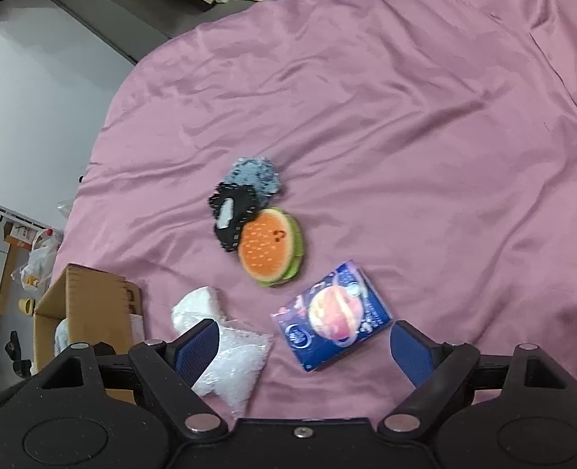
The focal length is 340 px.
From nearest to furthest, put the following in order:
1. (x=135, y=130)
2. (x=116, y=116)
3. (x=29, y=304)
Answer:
1. (x=135, y=130)
2. (x=116, y=116)
3. (x=29, y=304)

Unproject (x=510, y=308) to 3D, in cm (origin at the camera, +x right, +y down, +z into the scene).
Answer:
(14.3, 4.7, 18.2)

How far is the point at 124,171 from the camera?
1.575ft

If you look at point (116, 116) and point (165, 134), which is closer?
point (165, 134)

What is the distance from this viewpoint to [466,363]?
75 millimetres

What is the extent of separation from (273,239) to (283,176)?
0.259 feet

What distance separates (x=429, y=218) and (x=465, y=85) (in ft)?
0.42

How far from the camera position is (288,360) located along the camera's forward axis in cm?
24.5

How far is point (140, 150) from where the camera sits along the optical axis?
474 millimetres

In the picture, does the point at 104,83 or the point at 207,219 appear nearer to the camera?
the point at 207,219

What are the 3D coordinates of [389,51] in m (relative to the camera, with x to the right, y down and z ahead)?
(0.095, -0.177, 0.284)

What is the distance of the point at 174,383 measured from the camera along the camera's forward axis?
0.07 metres

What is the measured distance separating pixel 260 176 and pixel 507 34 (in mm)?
281

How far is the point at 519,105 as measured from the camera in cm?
21.9

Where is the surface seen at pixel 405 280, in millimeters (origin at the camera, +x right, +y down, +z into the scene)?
(81, 32, 226)

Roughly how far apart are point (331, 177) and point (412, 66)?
13.4 cm

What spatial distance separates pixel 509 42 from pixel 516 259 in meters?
0.21

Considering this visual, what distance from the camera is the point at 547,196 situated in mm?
187

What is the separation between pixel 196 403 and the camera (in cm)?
6.2

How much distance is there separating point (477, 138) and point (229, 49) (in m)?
0.37

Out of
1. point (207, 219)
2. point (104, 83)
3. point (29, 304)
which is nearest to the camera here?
point (207, 219)

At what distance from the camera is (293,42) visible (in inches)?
14.37

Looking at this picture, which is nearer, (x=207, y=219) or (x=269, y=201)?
(x=269, y=201)
